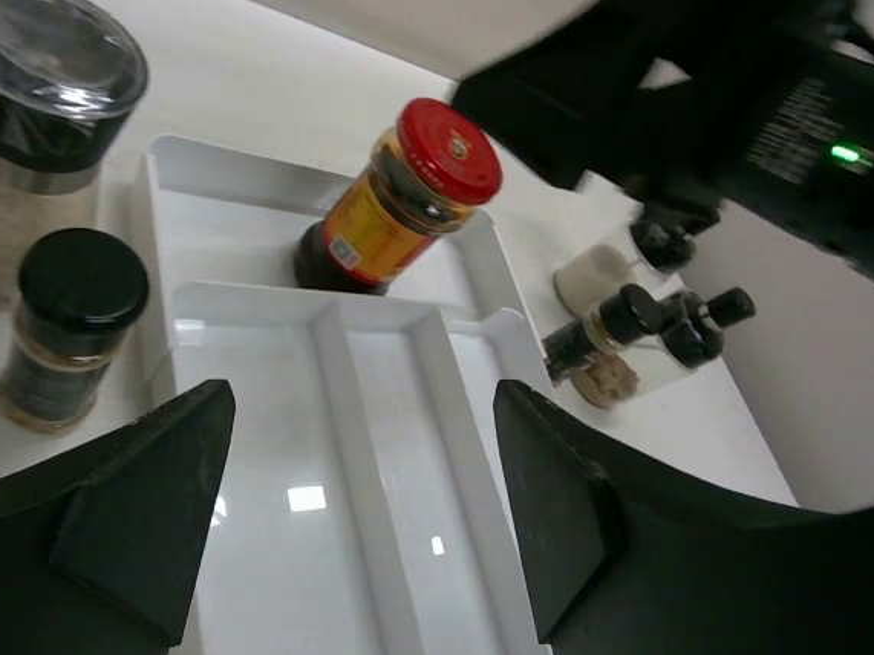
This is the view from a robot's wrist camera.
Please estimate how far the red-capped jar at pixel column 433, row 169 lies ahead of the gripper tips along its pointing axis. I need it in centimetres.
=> around 16.3 centimetres
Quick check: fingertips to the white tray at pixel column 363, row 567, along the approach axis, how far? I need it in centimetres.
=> around 1.9 centimetres
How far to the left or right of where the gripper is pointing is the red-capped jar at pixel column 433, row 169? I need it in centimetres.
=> 3.1 centimetres right
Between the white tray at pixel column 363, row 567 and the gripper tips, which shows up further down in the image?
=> the white tray at pixel column 363, row 567
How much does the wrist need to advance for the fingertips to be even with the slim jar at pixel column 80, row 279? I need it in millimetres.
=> around 54 millimetres
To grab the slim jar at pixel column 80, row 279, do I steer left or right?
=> left
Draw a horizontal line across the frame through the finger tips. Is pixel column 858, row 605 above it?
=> no
